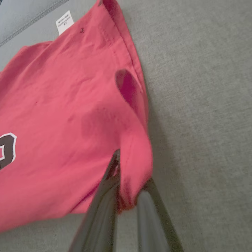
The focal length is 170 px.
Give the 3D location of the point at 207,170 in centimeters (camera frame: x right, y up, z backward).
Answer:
(5.6, -3.1, -11.7)

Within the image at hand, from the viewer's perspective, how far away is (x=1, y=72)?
9.14 inches

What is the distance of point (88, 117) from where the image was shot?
0.139m

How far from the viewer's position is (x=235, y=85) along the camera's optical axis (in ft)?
0.428

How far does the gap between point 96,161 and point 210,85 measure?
107 millimetres

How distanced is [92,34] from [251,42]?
0.158 m

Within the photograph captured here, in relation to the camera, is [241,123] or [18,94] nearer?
[241,123]

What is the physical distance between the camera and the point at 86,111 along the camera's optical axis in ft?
0.479

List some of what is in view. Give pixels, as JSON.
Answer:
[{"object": "garment", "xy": [132, 168]}]

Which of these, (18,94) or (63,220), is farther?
(18,94)

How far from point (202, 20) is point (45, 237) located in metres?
0.244

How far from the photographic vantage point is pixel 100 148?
0.443ft

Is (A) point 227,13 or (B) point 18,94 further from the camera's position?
(B) point 18,94

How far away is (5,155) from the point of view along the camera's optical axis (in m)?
0.183

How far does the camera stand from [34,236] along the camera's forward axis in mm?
147

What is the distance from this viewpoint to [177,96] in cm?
14.3

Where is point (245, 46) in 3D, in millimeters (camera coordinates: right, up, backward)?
(95, 63, -139)

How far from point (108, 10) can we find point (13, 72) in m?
0.145
